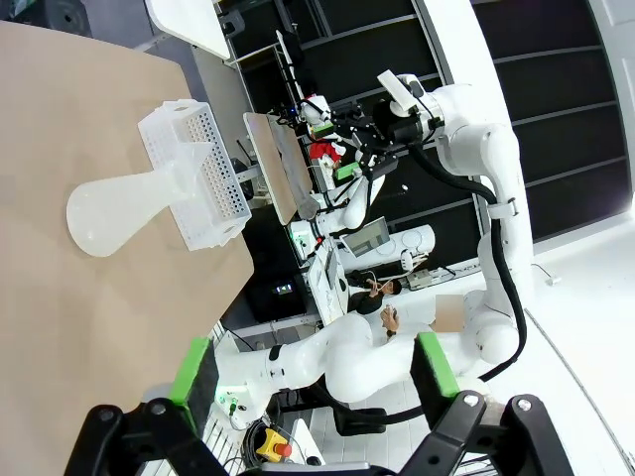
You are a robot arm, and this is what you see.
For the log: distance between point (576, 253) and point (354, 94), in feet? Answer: Approx. 12.4 feet
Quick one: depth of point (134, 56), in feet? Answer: Approx. 2.0 feet
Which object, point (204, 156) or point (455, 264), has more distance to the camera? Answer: Point (455, 264)
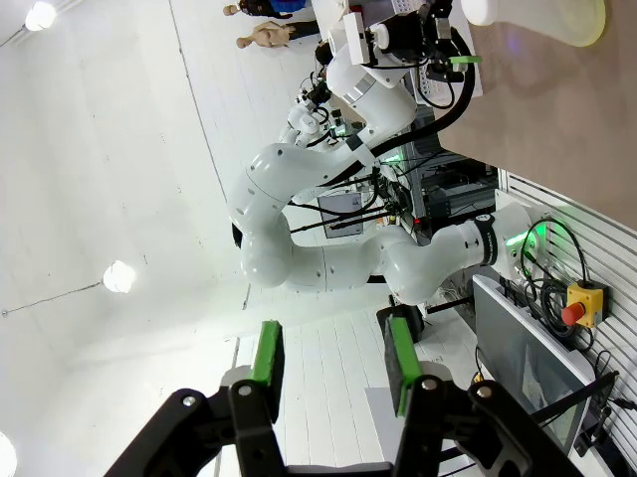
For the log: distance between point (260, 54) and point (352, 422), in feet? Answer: Approx. 15.0 feet
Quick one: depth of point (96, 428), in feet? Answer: Approx. 8.5 feet
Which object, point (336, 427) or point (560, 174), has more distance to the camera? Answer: Point (336, 427)
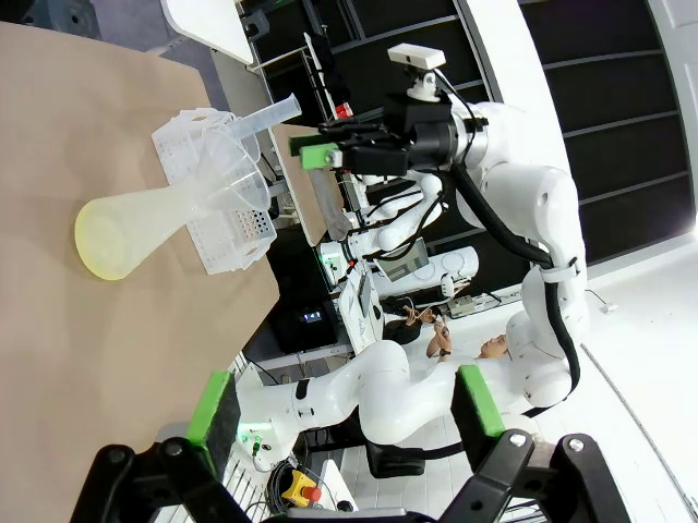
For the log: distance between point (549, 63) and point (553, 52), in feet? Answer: Approx. 0.6 feet
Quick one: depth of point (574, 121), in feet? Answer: Approx. 13.3 feet
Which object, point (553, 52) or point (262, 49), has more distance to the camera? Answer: Point (262, 49)
